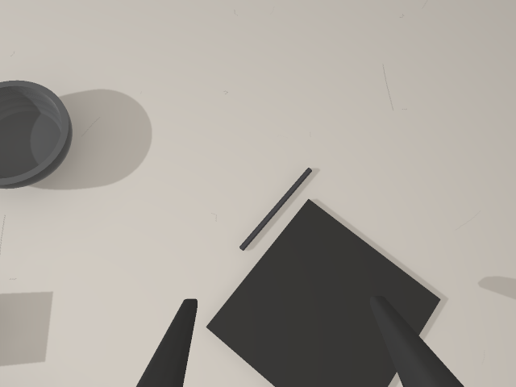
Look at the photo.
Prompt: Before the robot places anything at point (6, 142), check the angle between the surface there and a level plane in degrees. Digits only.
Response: 0

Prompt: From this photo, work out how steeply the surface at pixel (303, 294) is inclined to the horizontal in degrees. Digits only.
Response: 0

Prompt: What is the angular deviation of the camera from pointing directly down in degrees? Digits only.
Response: 19

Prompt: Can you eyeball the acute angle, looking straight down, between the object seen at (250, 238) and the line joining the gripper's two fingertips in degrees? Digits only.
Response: 49

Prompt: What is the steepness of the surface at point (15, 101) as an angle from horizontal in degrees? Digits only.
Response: 62

